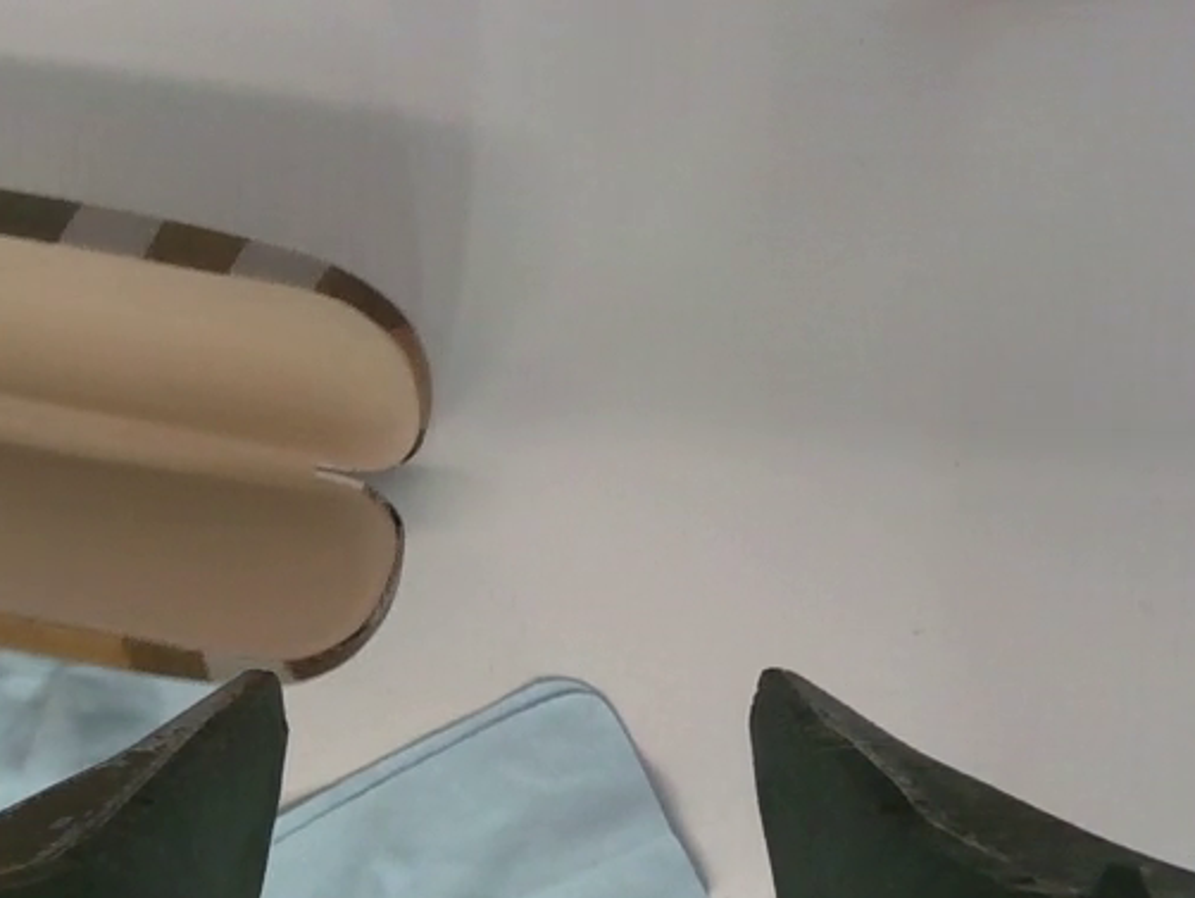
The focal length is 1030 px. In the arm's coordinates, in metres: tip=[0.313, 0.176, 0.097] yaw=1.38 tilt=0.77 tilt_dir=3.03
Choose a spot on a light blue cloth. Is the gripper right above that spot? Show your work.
Light blue cloth: at (482, 863)
Where the gripper would land: (551, 597)
Error right in the image ≈ -0.017 m
Error up in the image ≈ -0.065 m
Image right, in the arm's axes = (cos(yaw), sin(yaw)) = (cos(1.38), sin(1.38)) = (0.190, 0.982)
Image up, in the arm's axes = (-sin(yaw), cos(yaw)) = (-0.982, 0.190)
Move = error right * image right + error up * image up = -0.017 * (0.190, 0.982) + (-0.065) * (-0.982, 0.190) = (0.061, -0.029) m
Target = tip + move = (0.313, 0.176) + (0.061, -0.029) = (0.374, 0.147) m
Distance to move = sqrt(0.061^2 + (-0.029)^2) = 0.068 m
Lined up (within 0.02 m)? 0.068 >= 0.02, so no
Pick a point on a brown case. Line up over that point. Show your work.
Brown case: at (63, 487)
Where the gripper would land: (551, 597)
Error right in the image ≈ -0.108 m
Error up in the image ≈ 0.026 m
Image right, in the arm's axes = (cos(yaw), sin(yaw)) = (cos(1.38), sin(1.38)) = (0.190, 0.982)
Image up, in the arm's axes = (-sin(yaw), cos(yaw)) = (-0.982, 0.190)
Move = error right * image right + error up * image up = -0.108 * (0.190, 0.982) + 0.026 * (-0.982, 0.190) = (-0.046, -0.101) m
Target = tip + move = (0.313, 0.176) + (-0.046, -0.101) = (0.267, 0.075) m
Distance to move = sqrt((-0.046)^2 + (-0.101)^2) = 0.111 m
Already lined up (within 0.02 m)? 0.111 >= 0.02, so no
